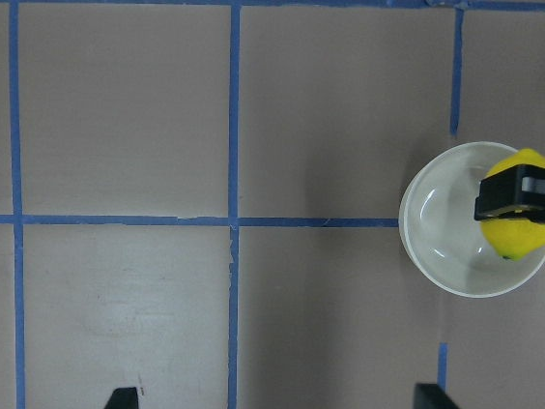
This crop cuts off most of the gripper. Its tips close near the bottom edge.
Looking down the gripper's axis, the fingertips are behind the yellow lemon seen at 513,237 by 0.237 metres.
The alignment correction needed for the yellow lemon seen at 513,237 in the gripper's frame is 0.226 metres to the right and 0.028 metres up.
